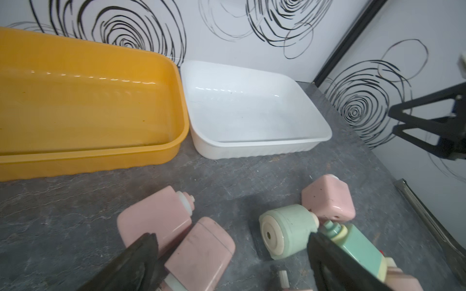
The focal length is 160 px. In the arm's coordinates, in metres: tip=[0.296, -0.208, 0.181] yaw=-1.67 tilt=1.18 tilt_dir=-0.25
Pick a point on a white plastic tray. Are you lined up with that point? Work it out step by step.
White plastic tray: pixel (254, 115)
Spot straight below the gripper: (200, 260)
Gap right in the image ~ 0.130 m
Gap up in the image ~ 0.333 m
Image right, in the arm's axes = (cos(yaw), sin(yaw)) = (cos(-1.67), sin(-1.67)) = (-0.099, -0.995)
Image up, in the arm's axes = (-sin(yaw), cos(yaw)) = (0.995, -0.099)
Move = gap right * image right + gap up * image up = 0.130 * (-0.099, -0.995) + 0.333 * (0.995, -0.099) = (0.318, -0.162) m
Goal = tip + move = (0.296, -0.208) + (0.318, -0.162) = (0.614, -0.370) m
Length of the move = sqrt(0.318**2 + (-0.162)**2) = 0.357 m
Lined up (within 0.02 m)? 0.357 >= 0.02, so no
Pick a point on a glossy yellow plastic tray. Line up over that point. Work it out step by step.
Glossy yellow plastic tray: pixel (93, 103)
Spot straight below the gripper: (200, 260)
Gap right in the image ~ -0.224 m
Gap up in the image ~ 0.242 m
Image right, in the arm's axes = (cos(yaw), sin(yaw)) = (cos(-1.67), sin(-1.67)) = (-0.099, -0.995)
Image up, in the arm's axes = (-sin(yaw), cos(yaw)) = (0.995, -0.099)
Move = gap right * image right + gap up * image up = -0.224 * (-0.099, -0.995) + 0.242 * (0.995, -0.099) = (0.263, 0.199) m
Goal = tip + move = (0.296, -0.208) + (0.263, 0.199) = (0.559, -0.009) m
Length of the move = sqrt(0.263**2 + 0.199**2) = 0.330 m
Lined up before moving (within 0.02 m)? 0.330 >= 0.02, so no
